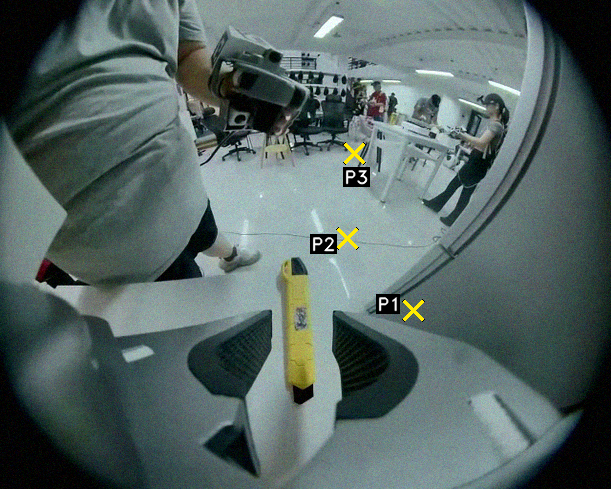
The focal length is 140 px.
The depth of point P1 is 0.43 metres.
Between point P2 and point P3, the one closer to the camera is point P2.
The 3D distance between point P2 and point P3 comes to 2.30 metres.
